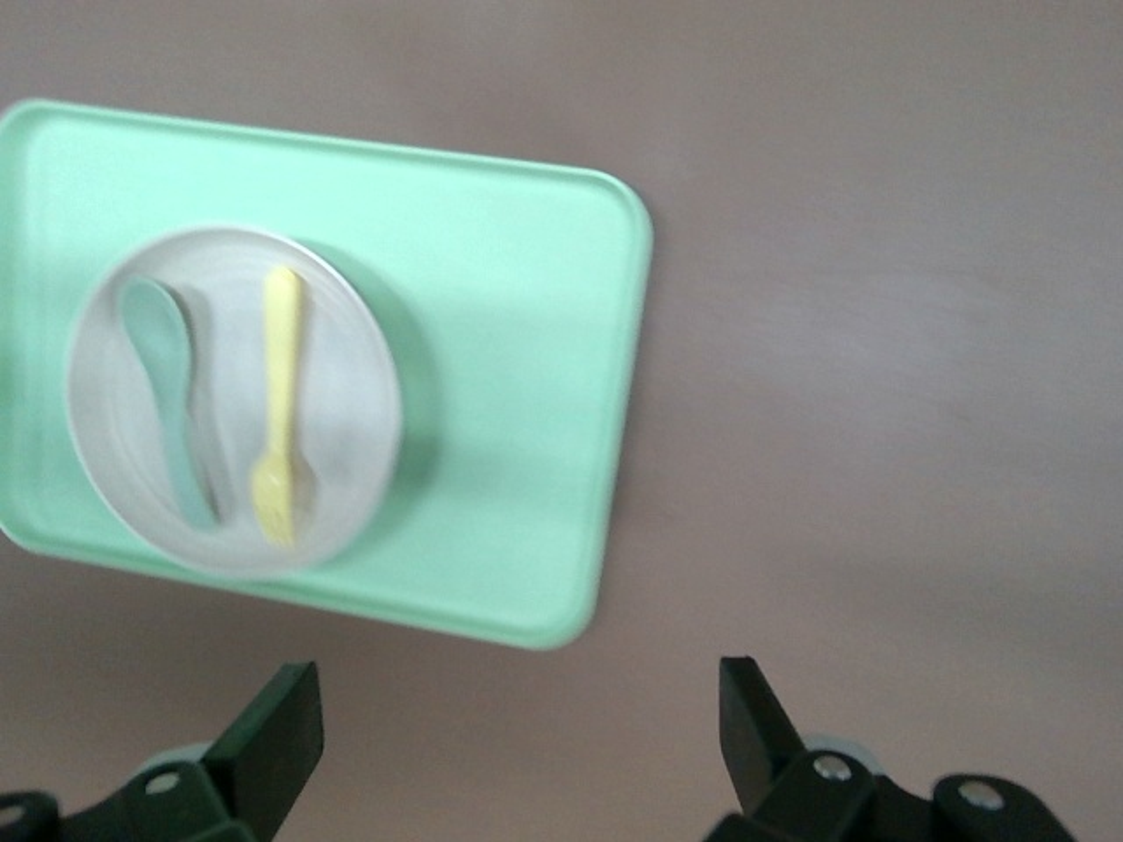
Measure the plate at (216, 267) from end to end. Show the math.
Physical size ≈ 20.2 cm
Endpoints: (234, 227), (234, 576)
Size in pixels = 576 - 227 = 349 px
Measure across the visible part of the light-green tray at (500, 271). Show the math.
Physical size ≈ 27.1 cm
Endpoints: (273, 597), (331, 139)
Size in pixels = sqrt((331 - 273)^2 + (597 - 139)^2) = 462 px
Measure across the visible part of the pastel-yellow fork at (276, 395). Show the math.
Physical size ≈ 15.9 cm
Endpoints: (272, 542), (280, 267)
Size in pixels = sqrt((280 - 272)^2 + (542 - 267)^2) = 275 px
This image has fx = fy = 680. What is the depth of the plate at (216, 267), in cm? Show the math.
Depth = focal length * physical size / size in pixels = 680 * 20.2 / 349 = 39.4 cm
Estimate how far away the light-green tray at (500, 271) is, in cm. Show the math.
Depth = focal length * physical size / size in pixels = 680 * 27.1 / 462 = 39.9 cm
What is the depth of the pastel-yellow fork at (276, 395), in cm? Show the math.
Depth = focal length * physical size / size in pixels = 680 * 15.9 / 275 = 39.3 cm
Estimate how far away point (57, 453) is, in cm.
41.4
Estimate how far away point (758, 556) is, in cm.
37.8
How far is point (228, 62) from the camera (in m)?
0.37
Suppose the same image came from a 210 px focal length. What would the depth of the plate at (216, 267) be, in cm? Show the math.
Depth = focal length * physical size / size in pixels = 210 * 20.2 / 349 = 12.2 cm
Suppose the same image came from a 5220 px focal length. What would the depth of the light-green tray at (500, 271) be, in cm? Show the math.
Depth = focal length * physical size / size in pixels = 5220 * 27.1 / 462 = 306.2 cm
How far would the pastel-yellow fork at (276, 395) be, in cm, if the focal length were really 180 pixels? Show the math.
Depth = focal length * physical size / size in pixels = 180 * 15.9 / 275 = 10.4 cm
